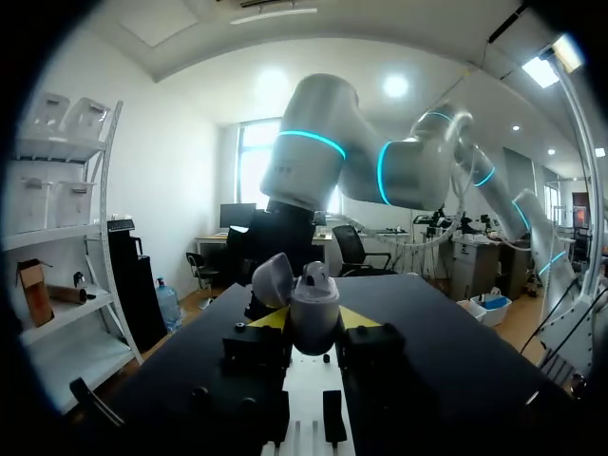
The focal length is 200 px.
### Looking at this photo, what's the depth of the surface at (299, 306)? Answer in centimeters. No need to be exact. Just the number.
9

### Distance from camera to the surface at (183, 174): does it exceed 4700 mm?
No.

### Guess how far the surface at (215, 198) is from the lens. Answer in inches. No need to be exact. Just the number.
114

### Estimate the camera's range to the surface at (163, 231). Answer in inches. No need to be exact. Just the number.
69

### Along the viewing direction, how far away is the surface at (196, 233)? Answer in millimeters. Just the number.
2394

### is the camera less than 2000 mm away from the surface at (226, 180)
No.

